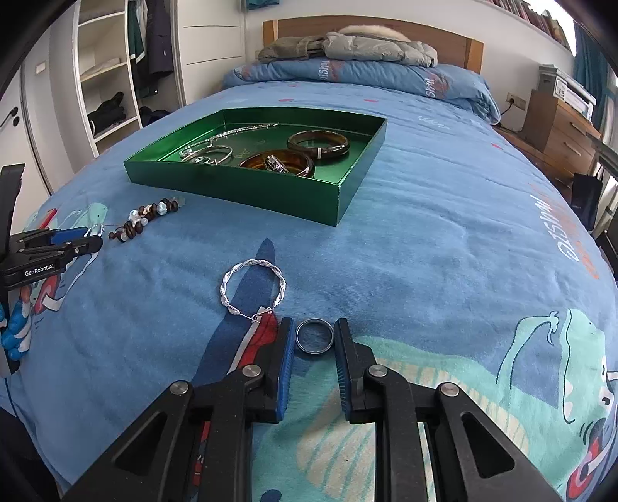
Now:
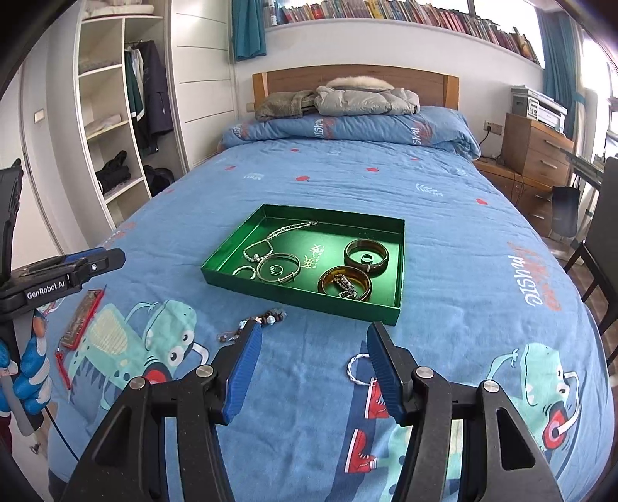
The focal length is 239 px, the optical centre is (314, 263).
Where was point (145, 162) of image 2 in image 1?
[142, 103]
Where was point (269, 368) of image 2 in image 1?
[131, 268]
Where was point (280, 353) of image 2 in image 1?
[152, 250]
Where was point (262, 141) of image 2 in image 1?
[264, 82]
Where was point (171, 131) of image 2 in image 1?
[171, 73]
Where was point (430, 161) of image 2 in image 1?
[442, 109]
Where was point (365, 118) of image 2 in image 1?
[375, 64]
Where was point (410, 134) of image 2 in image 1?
[423, 85]
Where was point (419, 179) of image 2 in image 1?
[424, 114]
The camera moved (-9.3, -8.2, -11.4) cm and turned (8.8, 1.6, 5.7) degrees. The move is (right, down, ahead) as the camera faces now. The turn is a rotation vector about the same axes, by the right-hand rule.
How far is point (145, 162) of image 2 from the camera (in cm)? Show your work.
Same point in image 1: (142, 103)
Lens distortion: too large to triangulate
Estimated depth: about 127.6 cm
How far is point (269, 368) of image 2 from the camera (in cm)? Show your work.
Same point in image 1: (131, 268)
Lens distortion: too large to triangulate
Estimated depth: about 25.5 cm
